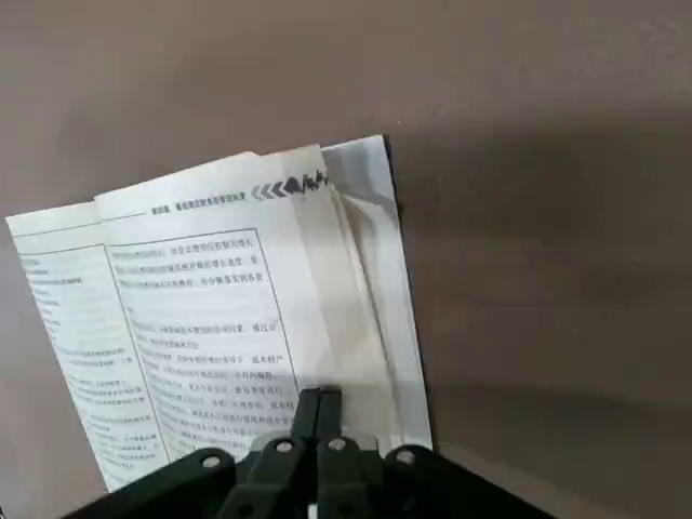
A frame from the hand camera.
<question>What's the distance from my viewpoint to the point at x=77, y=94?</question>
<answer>approximately 250 mm</answer>
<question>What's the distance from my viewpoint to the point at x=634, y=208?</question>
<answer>approximately 99 mm</answer>
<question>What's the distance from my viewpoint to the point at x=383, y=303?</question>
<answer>approximately 146 mm</answer>
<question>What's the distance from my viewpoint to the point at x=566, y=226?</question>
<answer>approximately 109 mm</answer>
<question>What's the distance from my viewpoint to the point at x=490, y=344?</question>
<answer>approximately 131 mm</answer>
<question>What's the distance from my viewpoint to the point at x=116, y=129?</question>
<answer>approximately 233 mm</answer>
